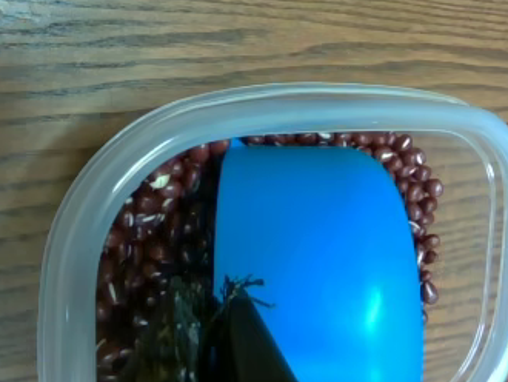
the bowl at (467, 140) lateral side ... right
